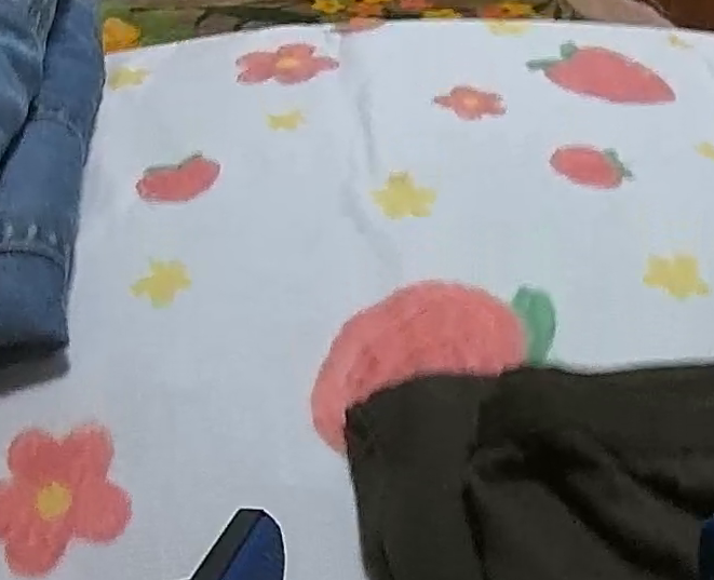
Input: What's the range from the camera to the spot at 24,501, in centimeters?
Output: around 15.1 centimeters
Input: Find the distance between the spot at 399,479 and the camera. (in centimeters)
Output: around 14.4 centimeters
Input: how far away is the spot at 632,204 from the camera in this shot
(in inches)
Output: around 9.7 inches
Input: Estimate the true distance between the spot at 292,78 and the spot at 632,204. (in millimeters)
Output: around 176 millimeters
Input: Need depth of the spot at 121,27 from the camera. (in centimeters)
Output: around 107.6 centimeters
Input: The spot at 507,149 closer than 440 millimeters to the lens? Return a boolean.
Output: true
